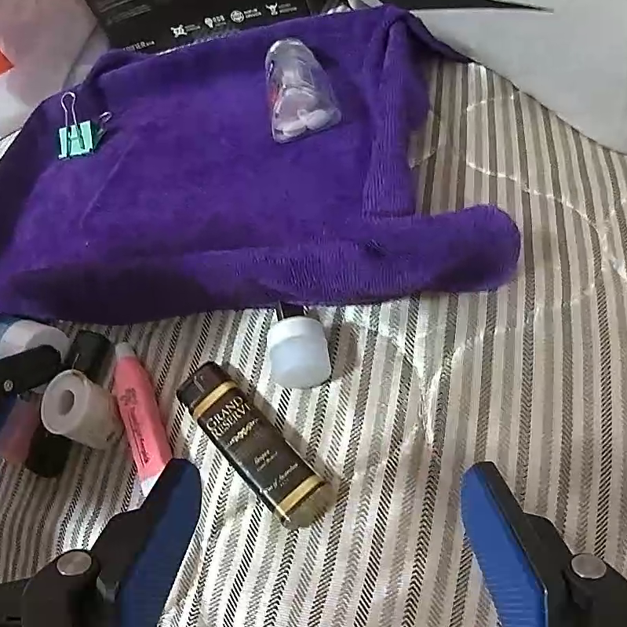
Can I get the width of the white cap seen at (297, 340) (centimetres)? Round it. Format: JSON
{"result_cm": 2}
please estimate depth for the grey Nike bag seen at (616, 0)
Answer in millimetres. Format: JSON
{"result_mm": 137}
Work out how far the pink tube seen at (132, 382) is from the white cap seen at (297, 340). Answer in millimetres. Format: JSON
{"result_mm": 84}
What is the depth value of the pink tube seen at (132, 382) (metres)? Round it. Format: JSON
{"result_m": 0.21}
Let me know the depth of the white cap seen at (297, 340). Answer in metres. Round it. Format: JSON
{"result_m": 0.18}
